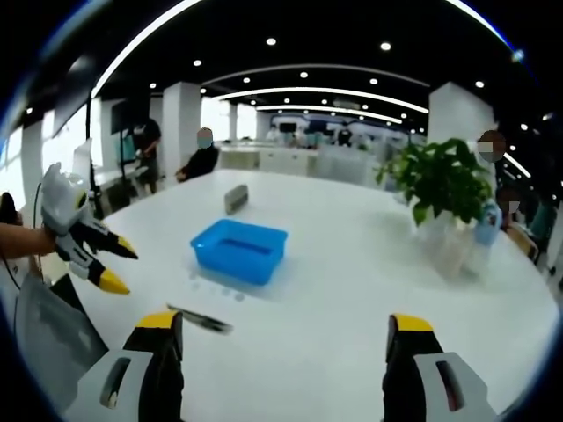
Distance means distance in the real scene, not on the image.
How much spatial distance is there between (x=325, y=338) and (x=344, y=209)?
51.7 cm

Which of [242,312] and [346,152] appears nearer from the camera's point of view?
[242,312]

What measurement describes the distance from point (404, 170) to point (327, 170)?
3.915ft

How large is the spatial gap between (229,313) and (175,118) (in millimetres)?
4153

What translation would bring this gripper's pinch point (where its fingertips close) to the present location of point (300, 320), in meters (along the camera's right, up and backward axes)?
(0.021, -0.084, -0.131)

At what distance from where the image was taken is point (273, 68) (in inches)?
103.35

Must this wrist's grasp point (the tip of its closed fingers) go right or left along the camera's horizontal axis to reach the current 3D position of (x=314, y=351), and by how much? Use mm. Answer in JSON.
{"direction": "right", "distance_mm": 37}

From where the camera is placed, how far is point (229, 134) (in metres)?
5.434

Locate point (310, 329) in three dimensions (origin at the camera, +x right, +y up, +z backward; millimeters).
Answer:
(38, -154, -242)

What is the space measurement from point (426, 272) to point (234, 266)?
43.8 centimetres

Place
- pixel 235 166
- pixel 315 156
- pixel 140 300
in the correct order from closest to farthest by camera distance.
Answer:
pixel 140 300 → pixel 315 156 → pixel 235 166

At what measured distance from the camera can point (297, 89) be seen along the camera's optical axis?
12.380 feet

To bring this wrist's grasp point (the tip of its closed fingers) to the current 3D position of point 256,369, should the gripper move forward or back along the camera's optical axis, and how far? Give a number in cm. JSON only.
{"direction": "forward", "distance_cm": 5.5}

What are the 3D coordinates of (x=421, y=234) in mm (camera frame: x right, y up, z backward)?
(460, -32, -500)

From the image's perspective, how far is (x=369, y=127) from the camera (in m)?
4.399

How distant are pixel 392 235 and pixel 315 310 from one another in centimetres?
38.2

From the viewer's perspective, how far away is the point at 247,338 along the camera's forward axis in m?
0.224

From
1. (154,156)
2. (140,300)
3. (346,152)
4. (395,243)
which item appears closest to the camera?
(140,300)

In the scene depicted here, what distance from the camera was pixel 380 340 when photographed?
0.213m

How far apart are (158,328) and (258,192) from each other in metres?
0.739

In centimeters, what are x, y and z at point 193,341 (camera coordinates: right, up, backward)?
(-12.8, -16.5, -20.3)

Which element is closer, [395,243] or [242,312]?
[242,312]

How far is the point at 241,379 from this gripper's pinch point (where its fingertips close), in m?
0.144

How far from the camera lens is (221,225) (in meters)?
0.424

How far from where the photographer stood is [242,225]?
1.369ft

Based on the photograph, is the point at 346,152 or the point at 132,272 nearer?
the point at 132,272

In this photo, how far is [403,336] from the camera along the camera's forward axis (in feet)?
0.224
